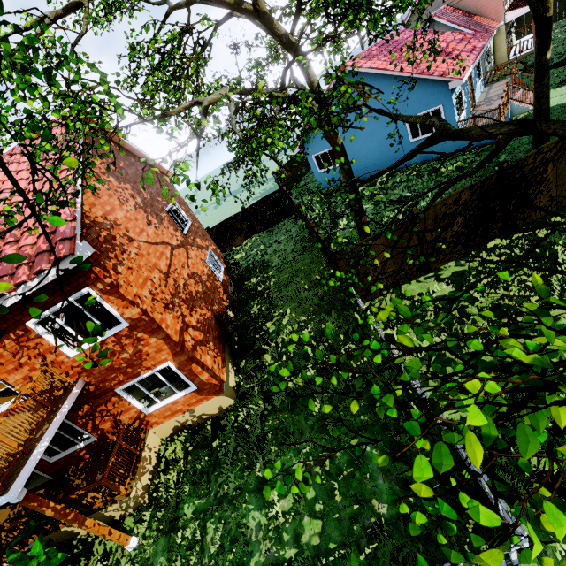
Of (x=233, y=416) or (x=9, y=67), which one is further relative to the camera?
(x=233, y=416)

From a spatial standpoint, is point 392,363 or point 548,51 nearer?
point 392,363

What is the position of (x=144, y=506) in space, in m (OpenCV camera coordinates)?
(-4.05, 6.53, 8.27)

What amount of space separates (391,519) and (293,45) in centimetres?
1281

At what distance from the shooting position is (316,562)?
5.62 meters

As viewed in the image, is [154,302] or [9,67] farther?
[154,302]

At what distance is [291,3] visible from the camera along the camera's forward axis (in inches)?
331

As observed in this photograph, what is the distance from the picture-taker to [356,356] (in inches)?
349

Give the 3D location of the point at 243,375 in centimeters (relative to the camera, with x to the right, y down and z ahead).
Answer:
(-146, 344, 1053)

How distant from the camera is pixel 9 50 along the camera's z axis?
3113mm

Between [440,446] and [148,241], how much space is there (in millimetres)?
10190

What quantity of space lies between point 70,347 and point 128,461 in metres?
3.88

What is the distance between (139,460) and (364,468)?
8.80 m

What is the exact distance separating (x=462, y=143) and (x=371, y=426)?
658 inches

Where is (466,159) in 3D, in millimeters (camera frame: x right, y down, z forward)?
(9818, -6600, 15141)

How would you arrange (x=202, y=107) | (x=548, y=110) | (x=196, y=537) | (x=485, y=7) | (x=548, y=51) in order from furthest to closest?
1. (x=485, y=7)
2. (x=548, y=110)
3. (x=548, y=51)
4. (x=196, y=537)
5. (x=202, y=107)

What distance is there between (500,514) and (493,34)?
31733mm

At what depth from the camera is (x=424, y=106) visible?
52.1ft

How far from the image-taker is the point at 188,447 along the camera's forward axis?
30.5ft

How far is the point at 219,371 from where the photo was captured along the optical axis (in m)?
9.80

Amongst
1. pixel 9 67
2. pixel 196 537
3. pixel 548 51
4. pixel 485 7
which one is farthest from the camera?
pixel 485 7

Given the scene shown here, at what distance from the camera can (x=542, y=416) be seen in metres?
1.45

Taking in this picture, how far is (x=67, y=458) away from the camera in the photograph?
9789 millimetres
